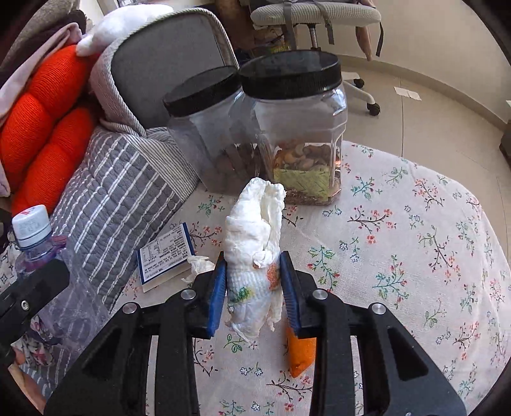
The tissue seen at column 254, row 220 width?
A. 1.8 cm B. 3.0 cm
B
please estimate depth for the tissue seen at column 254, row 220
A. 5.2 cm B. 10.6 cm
B
